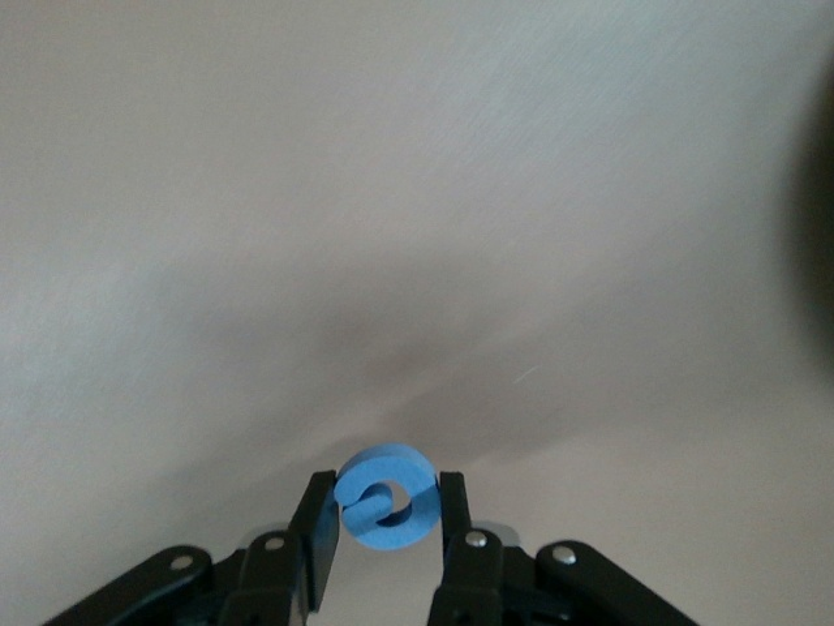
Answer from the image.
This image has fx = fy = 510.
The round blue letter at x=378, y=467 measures 0.031 meters across.
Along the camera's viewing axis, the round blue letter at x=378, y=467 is 0.149 meters out.
